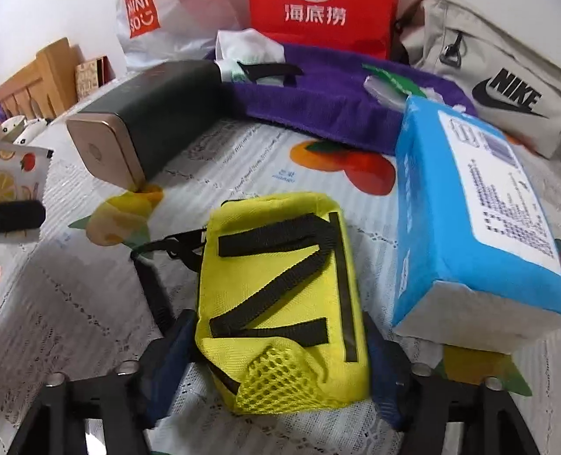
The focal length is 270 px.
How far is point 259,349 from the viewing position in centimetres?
8.4

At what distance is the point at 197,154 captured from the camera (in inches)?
8.21

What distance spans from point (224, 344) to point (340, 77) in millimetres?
356

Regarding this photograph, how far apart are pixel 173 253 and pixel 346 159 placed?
0.468 ft

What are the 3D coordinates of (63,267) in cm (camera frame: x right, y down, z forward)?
(-14.5, 2.4, 13.6)

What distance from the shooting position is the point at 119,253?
0.473 feet

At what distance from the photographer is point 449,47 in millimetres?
264

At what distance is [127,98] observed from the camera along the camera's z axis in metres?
0.15

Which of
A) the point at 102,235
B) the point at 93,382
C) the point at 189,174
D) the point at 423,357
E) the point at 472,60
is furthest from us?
the point at 472,60

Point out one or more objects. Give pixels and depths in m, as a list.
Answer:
- yellow bag (283,298): 0.111 m

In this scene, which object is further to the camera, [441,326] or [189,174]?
[189,174]

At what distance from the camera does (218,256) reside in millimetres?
127

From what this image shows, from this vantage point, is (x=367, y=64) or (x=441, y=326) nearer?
(x=441, y=326)

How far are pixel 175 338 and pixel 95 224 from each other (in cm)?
12.7

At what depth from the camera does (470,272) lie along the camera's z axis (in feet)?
0.24

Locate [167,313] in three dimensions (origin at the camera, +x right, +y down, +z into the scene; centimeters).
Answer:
(-5.4, 4.1, 11.7)

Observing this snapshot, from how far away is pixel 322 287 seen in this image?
0.11m

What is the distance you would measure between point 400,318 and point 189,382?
0.318ft
